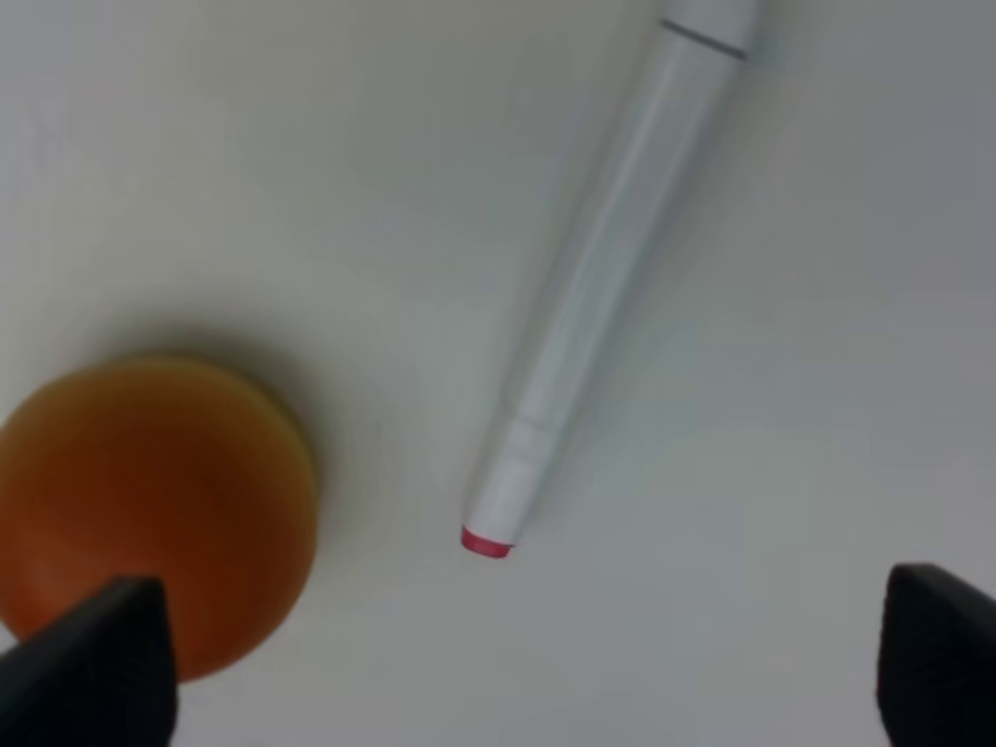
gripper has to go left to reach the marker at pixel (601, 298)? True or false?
False

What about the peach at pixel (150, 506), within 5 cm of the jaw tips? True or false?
False

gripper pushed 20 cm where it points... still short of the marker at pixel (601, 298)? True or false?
False

